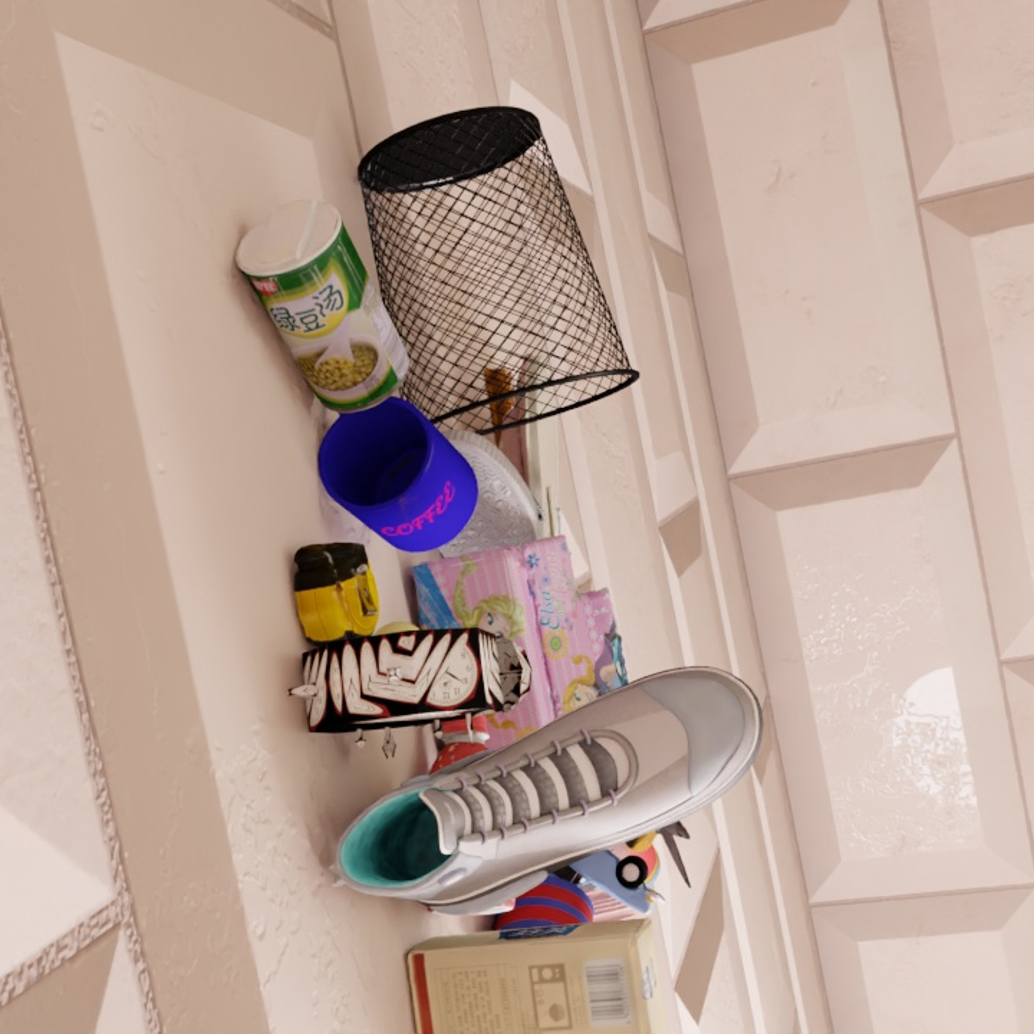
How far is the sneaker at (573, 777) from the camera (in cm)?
77.3
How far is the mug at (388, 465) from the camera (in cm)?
87.8
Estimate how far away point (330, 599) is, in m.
0.782
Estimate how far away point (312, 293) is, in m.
0.783
